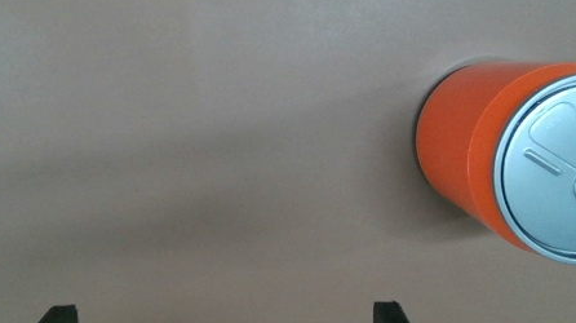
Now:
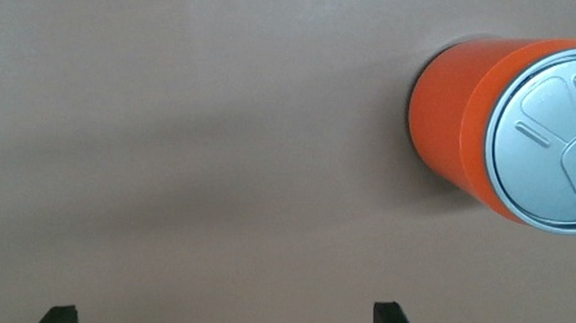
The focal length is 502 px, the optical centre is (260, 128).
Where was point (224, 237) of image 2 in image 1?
[229, 267]
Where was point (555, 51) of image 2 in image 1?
[564, 75]
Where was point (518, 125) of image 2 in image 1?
[527, 153]
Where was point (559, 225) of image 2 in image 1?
[574, 255]
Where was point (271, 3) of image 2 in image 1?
[274, 30]
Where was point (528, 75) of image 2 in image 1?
[537, 100]
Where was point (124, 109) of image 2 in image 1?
[128, 138]
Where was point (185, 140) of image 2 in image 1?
[189, 169]
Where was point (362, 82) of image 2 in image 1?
[367, 107]
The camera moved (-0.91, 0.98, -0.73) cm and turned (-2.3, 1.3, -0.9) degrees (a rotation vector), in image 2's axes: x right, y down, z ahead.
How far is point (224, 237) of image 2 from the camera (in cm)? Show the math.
Same point in image 1: (229, 267)
Lens distortion: small
Corrected for the turn = (229, 267) rotated by (2.3, -1.3, 0.9) degrees = (216, 245)
Disparity in x = 216 − 224 = -8 px, too small to triangulate
Depth by eye ≈ 65.5 cm
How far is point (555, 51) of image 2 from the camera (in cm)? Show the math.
Same point in image 1: (564, 75)
Lens distortion: small
Corrected for the turn = (564, 75) rotated by (2.3, -1.3, 0.9) degrees = (551, 60)
Disparity in y = 60 − 51 = 9 px, too small to triangulate
Depth by eye ≈ 42.8 cm
